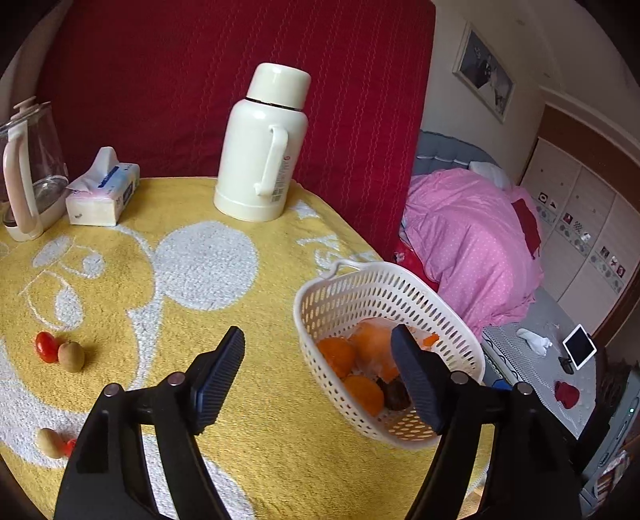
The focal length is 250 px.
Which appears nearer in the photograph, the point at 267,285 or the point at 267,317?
the point at 267,317

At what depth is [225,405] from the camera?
162 millimetres

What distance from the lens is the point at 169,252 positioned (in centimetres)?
26.2

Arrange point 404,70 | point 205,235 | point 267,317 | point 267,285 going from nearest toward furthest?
point 267,317 < point 267,285 < point 205,235 < point 404,70

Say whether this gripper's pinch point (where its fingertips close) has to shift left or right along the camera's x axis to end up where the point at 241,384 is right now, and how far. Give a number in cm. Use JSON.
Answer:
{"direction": "left", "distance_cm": 6.3}

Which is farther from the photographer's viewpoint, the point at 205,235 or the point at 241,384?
the point at 205,235

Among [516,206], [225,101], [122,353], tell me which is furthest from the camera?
[516,206]

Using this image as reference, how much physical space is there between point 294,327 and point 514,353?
1136mm

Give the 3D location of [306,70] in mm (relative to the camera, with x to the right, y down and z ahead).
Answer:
(-41, -726, 712)

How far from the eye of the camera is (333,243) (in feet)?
1.29

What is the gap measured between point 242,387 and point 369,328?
4.87 inches

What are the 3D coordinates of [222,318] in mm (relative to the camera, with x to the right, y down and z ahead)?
(-93, 53, 226)

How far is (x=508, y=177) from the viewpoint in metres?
1.72

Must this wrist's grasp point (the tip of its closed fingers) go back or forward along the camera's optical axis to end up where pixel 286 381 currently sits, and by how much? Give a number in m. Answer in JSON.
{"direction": "forward", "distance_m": 0.068}

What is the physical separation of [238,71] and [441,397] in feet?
3.10

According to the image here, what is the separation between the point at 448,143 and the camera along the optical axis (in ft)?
4.62

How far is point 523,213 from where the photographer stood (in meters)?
1.37

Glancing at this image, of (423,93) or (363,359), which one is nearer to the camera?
(363,359)

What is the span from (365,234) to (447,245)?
0.41 metres

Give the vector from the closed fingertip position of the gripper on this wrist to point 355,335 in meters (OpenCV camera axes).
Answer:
(0.035, 0.032, 0.089)

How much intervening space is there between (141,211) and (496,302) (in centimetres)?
121.4

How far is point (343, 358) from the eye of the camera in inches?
7.65

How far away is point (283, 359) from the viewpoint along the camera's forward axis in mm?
215

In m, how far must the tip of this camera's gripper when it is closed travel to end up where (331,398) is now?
0.08

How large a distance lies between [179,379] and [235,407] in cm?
12.0

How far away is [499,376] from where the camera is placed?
77.7 cm

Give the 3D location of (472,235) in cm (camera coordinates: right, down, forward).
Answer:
(69.4, -12.8, 94.0)
